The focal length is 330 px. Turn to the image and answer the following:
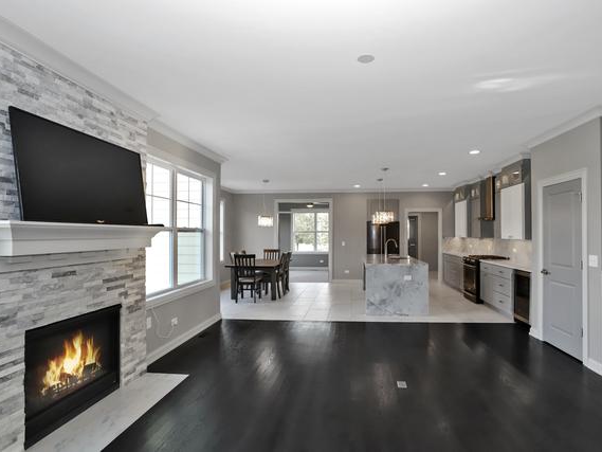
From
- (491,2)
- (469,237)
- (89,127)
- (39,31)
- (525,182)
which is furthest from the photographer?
(469,237)

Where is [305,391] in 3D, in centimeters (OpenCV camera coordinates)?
(4, 149, 300)

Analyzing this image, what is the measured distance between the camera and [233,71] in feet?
8.52

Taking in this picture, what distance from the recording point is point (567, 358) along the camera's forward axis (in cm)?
366

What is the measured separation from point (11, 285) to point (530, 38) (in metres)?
3.64

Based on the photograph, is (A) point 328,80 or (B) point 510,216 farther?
(B) point 510,216

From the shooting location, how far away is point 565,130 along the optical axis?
147 inches

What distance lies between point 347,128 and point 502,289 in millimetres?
3974

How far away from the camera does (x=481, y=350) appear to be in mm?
3953

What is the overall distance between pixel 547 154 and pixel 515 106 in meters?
1.43

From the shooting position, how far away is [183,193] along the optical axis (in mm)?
4635

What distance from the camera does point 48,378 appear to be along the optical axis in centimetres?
248

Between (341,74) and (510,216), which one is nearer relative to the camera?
(341,74)

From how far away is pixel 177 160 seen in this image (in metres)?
4.25

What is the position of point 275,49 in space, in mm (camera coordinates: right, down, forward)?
(-168, -1201, 2265)

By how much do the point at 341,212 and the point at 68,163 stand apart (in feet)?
24.8

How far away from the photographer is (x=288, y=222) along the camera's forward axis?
12549mm

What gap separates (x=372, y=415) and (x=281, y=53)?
9.13 feet

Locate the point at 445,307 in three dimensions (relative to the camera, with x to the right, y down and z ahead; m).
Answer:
(2.74, 1.53, 6.15)

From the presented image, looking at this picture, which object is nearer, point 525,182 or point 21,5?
point 21,5

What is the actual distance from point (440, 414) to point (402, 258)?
4332 millimetres

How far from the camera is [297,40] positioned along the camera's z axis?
7.07 feet

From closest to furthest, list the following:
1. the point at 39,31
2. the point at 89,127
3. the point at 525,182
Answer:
1. the point at 39,31
2. the point at 89,127
3. the point at 525,182
